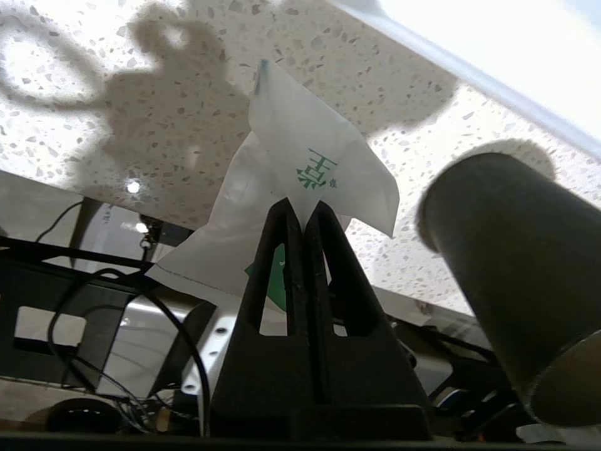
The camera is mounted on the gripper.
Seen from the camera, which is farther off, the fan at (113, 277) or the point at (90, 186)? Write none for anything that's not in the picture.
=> none
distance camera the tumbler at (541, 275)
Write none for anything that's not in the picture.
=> 0.162 metres
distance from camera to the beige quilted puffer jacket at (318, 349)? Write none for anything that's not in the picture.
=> none
